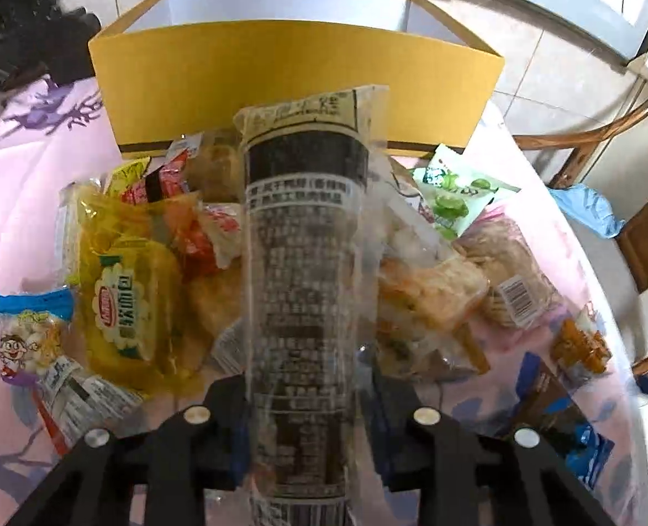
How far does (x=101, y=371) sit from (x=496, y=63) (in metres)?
0.340

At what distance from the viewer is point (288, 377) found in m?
0.080

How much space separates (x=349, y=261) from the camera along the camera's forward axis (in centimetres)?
8.5

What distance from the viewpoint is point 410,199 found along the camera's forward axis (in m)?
0.179

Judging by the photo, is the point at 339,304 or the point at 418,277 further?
the point at 418,277

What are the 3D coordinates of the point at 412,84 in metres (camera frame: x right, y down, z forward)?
(0.071, -0.140, 0.233)

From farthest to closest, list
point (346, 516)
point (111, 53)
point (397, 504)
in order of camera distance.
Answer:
point (111, 53), point (397, 504), point (346, 516)

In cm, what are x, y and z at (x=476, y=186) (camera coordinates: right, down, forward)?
(12.8, -6.4, 26.0)

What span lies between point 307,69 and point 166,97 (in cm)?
11.1

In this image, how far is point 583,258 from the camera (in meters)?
0.263

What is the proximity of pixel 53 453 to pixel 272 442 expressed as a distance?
6.60 inches

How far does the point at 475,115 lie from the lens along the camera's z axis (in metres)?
0.261

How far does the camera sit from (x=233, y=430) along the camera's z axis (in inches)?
2.94

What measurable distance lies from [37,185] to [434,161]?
0.376 metres

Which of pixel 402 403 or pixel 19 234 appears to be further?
pixel 19 234

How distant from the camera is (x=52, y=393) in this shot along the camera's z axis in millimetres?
123

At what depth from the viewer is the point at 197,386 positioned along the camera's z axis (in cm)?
16.9
